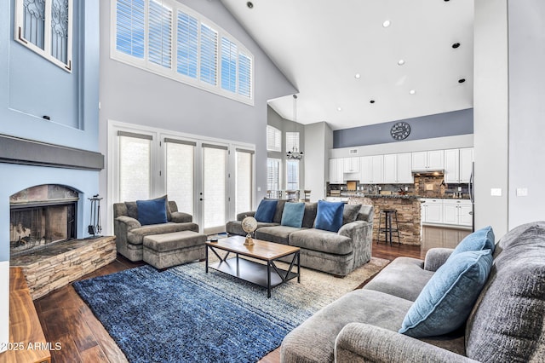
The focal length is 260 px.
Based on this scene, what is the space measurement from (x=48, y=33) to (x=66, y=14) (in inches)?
21.7

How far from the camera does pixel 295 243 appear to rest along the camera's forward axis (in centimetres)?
359

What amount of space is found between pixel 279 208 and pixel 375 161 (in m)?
5.23

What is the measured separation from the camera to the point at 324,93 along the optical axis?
7.81m

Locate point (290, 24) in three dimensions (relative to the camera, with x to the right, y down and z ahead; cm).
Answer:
(42, -360, 588)

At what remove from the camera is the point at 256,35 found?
22.2ft

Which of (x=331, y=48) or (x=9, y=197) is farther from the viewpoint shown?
(x=331, y=48)

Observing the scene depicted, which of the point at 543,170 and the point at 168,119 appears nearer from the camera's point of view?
the point at 543,170

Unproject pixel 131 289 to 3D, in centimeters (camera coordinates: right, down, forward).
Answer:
(-154, 118, 280)

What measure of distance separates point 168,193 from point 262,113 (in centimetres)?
361

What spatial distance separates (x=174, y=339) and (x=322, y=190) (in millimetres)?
8004

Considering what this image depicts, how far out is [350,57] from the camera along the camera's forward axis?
20.5 ft

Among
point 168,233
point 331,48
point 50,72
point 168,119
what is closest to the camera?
point 50,72

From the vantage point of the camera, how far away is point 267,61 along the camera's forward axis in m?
7.41

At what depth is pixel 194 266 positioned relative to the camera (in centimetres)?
360

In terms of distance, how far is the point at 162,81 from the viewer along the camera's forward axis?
5082 mm

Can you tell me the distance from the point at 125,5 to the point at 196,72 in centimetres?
162

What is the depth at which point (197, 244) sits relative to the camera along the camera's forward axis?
12.4ft

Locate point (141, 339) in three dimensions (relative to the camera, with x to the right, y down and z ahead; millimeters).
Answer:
(-977, 1181, 1915)

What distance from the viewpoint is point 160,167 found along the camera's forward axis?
5059 mm

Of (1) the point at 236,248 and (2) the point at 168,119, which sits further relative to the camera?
(2) the point at 168,119

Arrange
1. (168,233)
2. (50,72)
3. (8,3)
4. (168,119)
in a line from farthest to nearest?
(168,119), (168,233), (50,72), (8,3)

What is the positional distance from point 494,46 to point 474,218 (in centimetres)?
237
